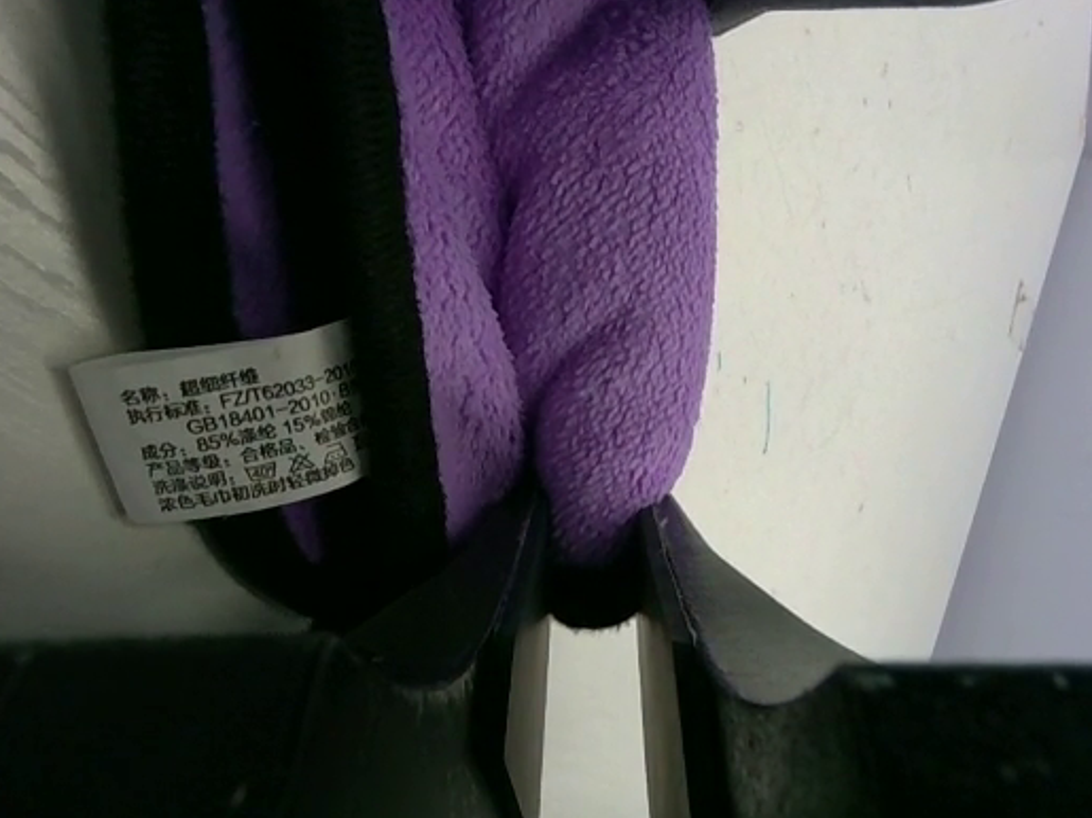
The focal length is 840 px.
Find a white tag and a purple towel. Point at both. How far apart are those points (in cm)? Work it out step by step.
White tag: pixel (213, 431), depth ≈ 10.5 cm
Purple towel: pixel (548, 28), depth ≈ 11.4 cm
Difference across the image ≈ 6.9 cm
Depth difference = 11.4 − 10.5 = 0.9 cm
Distance = √(difference across the image² + depth difference²) = √(6.9² + 0.9²) = 7.0 cm
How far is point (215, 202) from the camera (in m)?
0.10
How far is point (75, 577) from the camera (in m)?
0.10
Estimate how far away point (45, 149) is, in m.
0.09
